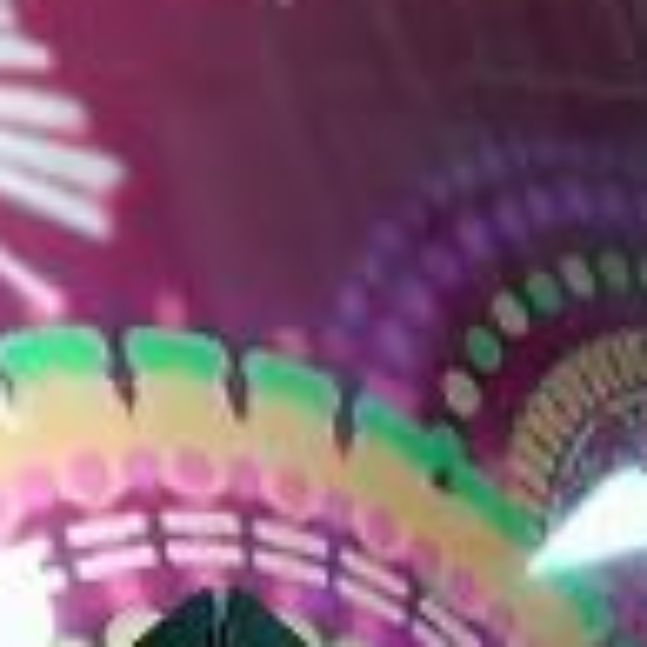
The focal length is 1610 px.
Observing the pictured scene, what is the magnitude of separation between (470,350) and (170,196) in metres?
0.170

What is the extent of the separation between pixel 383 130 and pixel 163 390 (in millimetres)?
208

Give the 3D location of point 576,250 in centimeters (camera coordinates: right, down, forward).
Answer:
(12.9, -3.7, 83.5)

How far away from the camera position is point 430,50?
2.686 feet

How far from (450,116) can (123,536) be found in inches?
12.40

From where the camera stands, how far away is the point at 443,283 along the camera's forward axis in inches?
29.96

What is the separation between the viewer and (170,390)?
63.0 cm

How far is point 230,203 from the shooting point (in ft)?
2.263

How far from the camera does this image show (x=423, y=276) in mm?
754

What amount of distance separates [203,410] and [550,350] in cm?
22.1

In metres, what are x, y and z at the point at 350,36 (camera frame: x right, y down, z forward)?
(0.012, -0.138, 0.783)

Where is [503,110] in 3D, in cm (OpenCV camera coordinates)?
(9.2, -10.9, 83.9)

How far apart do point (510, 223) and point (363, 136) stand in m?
0.095

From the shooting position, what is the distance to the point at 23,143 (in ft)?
2.062

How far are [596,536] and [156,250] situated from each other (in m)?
0.260

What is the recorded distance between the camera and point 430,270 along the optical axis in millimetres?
758

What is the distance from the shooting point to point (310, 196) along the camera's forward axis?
723 mm

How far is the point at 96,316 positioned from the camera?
62.0 centimetres
